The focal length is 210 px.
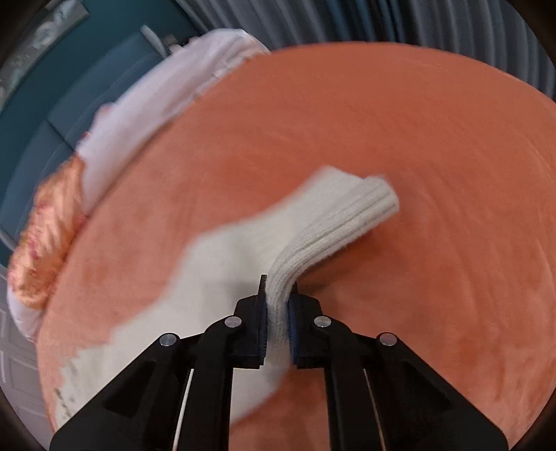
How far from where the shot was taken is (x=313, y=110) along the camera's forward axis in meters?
0.254

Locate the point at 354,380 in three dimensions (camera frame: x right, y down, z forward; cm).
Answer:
(2.3, 4.7, 4.9)

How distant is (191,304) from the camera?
0.166 m

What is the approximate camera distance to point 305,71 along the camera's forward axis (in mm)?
356

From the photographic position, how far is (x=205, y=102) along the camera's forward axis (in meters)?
0.500

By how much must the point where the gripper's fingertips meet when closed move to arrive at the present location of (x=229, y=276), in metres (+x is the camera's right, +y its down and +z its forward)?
(-0.038, 0.003, 0.034)

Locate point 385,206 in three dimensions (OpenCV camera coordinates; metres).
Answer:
(0.061, -0.011, 0.109)

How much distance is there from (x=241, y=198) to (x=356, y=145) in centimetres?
12.6

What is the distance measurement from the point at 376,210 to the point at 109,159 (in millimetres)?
673

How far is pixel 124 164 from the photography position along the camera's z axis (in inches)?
19.76

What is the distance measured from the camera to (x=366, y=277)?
12.6cm

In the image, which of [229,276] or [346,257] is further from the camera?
[229,276]

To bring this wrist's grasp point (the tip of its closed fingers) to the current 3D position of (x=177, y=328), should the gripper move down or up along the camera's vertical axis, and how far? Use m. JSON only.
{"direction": "down", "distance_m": 0.053}

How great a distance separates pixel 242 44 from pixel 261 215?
863 millimetres

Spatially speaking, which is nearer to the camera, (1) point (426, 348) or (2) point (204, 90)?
(1) point (426, 348)

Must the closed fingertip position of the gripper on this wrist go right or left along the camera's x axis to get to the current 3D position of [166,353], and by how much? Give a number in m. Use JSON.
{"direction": "left", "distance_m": 0.041}

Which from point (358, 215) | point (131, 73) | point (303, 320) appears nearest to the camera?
point (303, 320)

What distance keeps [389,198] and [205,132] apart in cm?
36.4

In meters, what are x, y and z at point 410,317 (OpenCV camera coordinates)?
(0.079, 0.055, 0.101)

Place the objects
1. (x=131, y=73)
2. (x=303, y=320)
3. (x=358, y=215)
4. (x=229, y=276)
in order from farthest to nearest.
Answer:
(x=131, y=73), (x=229, y=276), (x=358, y=215), (x=303, y=320)

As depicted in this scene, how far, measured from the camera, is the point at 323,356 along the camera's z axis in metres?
0.066

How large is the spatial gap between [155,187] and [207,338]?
0.336 m

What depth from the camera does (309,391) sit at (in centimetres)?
9.9

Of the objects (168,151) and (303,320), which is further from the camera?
(168,151)

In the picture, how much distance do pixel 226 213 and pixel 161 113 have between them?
21.74 inches

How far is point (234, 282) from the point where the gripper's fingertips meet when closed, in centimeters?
4.5

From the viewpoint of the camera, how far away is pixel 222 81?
58.1 centimetres
